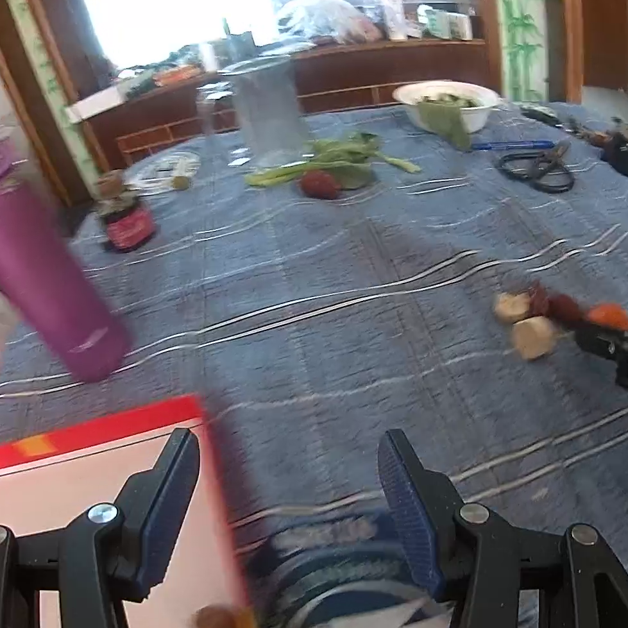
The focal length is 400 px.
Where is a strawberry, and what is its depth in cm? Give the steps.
Position in the image: (320, 183)
Edge pixels: (297, 185), (341, 185)
Size in pixels = 341 - 297 = 44 px
True size ~ 4.6 cm
Distance = focal length * true size / size in pixels = 400 * 4.6 / 44 = 41.8 cm
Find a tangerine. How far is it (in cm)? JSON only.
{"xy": [609, 316], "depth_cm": 17.9}
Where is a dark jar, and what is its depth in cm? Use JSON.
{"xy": [129, 221], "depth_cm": 40.2}
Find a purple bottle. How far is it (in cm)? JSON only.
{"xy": [30, 266], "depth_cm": 21.8}
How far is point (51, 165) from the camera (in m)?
1.179
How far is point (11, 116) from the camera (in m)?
1.150
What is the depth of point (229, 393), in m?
0.253
